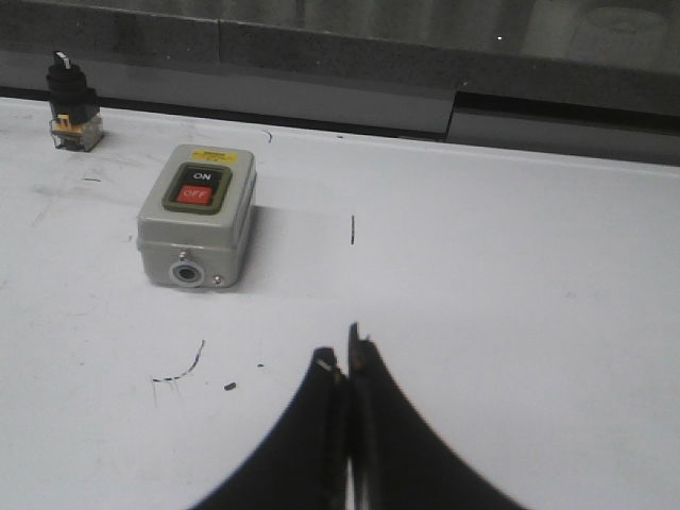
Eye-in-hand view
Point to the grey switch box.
(198, 215)

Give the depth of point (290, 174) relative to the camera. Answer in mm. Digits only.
452

